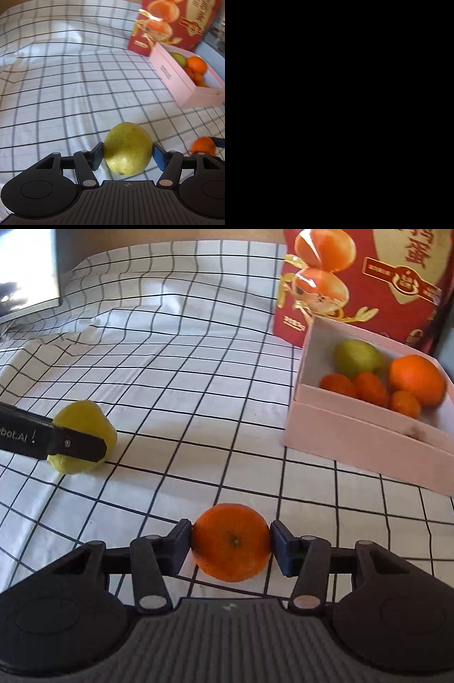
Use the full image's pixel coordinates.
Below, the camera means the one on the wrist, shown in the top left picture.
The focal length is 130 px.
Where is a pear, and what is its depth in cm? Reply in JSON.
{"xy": [128, 149], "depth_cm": 12.1}
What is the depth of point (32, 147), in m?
0.147
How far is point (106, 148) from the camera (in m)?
0.128
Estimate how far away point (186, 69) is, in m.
0.329
